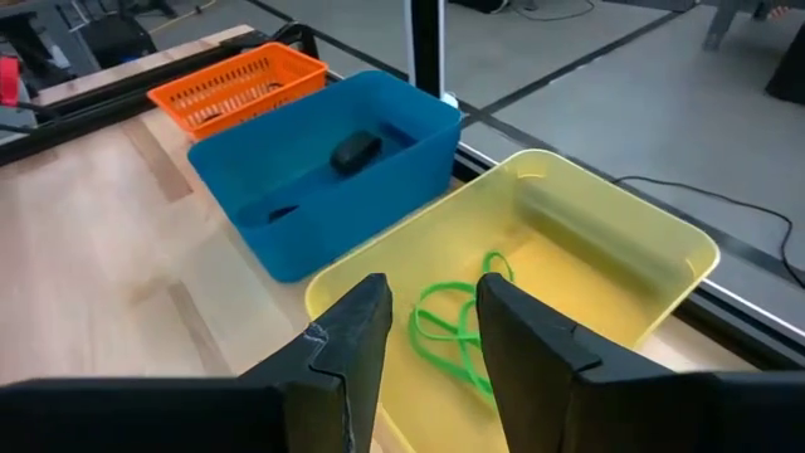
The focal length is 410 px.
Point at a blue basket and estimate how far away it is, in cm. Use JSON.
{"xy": [260, 162], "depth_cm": 35.2}
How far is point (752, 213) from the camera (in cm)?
139.7
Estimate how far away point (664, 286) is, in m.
0.235
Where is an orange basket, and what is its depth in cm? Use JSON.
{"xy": [239, 88], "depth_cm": 46.3}
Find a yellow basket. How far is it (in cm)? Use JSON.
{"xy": [610, 259], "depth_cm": 26.4}
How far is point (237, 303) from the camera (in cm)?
28.5
